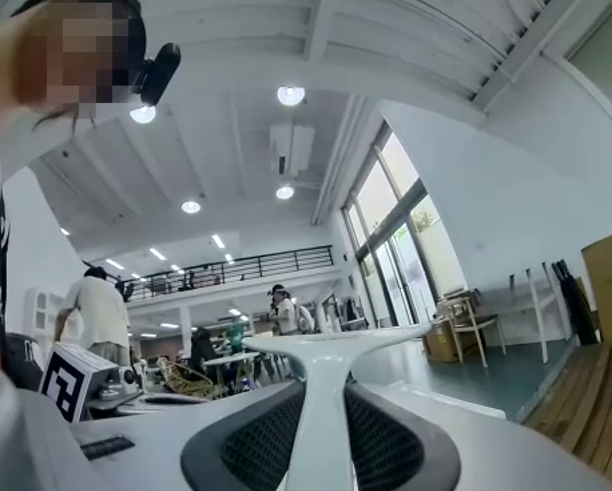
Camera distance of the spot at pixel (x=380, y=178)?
4.37 m
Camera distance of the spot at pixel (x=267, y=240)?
6.79 m
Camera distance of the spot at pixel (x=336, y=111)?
4.44 m
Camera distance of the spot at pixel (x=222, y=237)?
6.60 m
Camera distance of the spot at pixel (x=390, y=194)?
4.03 m
